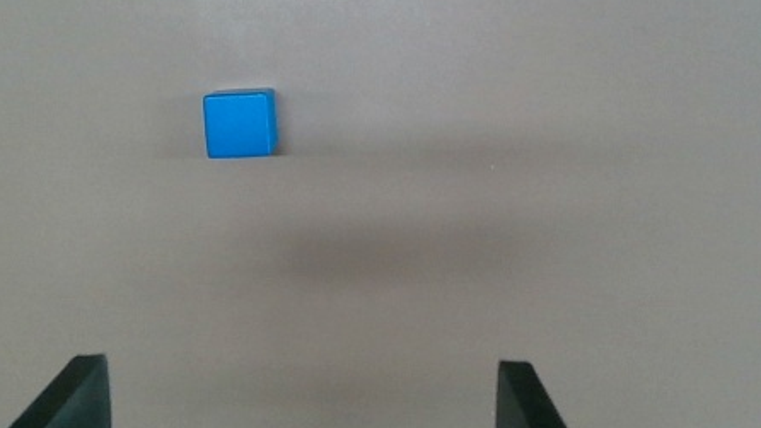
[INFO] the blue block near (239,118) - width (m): 0.054
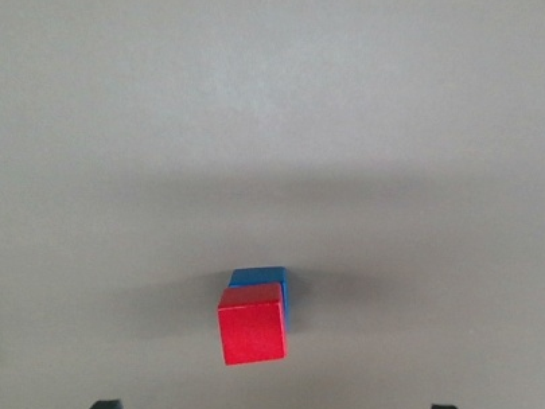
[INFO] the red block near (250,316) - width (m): 0.050
